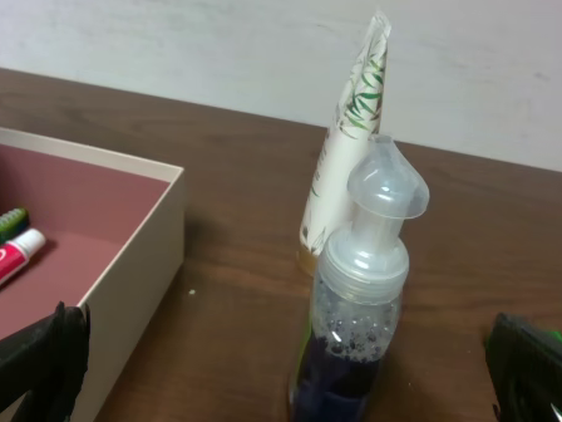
Query: What's the forward offset of the toothbrush near column 9, row 225 from the fingertips along the tool axis?
1: 19.9 cm
2: 9.2 cm
3: 43.0 cm
4: 93.1 cm
Result: 1: 19.9 cm
Query: how far is the toothbrush near column 9, row 225 off the gripper centerline, left or right?
1: 21.4 cm left
2: 21.4 cm right
Result: 1: 21.4 cm left
